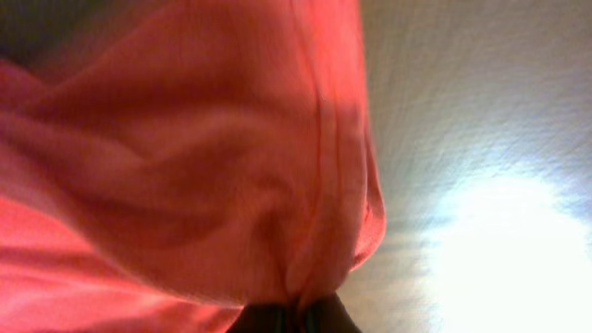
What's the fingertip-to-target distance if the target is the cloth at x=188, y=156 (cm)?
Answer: 5.9 cm
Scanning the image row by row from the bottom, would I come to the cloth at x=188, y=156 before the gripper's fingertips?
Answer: no
